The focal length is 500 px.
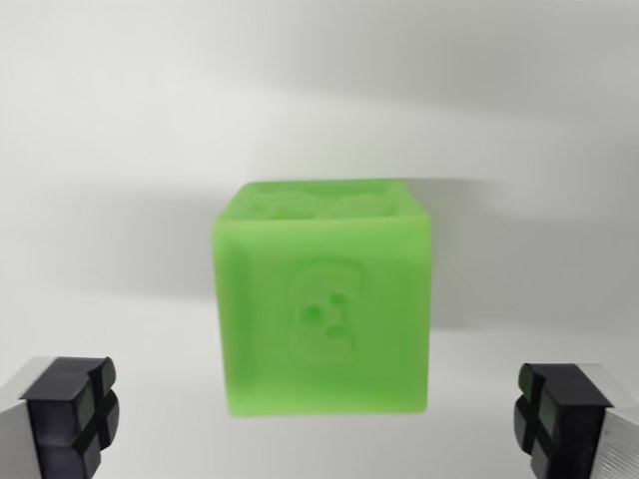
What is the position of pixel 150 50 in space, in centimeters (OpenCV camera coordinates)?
(-5.5, -6.0, 15.9)

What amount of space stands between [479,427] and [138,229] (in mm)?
147

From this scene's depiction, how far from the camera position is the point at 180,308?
182mm

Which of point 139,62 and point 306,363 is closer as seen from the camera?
point 306,363

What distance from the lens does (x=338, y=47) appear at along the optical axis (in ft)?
0.52

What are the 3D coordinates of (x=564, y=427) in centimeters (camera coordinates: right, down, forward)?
(4.2, 3.3, 9.1)

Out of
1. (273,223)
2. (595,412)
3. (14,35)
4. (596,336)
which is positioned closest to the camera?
(595,412)

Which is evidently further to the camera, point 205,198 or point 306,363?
point 205,198

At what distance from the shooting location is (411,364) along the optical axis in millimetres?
130

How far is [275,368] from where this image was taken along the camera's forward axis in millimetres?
130

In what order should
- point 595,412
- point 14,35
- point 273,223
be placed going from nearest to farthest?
1. point 595,412
2. point 273,223
3. point 14,35

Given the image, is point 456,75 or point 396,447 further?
point 396,447

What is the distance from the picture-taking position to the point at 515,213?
0.17 meters

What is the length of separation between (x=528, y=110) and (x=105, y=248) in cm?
14.9

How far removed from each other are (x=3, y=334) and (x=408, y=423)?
154 millimetres

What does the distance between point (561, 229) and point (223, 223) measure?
118 mm

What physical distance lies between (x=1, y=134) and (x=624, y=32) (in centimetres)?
20.0

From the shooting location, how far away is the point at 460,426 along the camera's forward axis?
0.643 feet

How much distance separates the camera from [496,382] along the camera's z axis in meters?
0.19

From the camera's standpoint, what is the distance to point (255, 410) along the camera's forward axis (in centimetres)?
13.3

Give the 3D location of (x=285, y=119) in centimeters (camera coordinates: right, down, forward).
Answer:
(-1.4, -4.0, 16.4)

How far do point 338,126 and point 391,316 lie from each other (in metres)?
0.07

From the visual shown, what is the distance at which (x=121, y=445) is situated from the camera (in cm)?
19.8
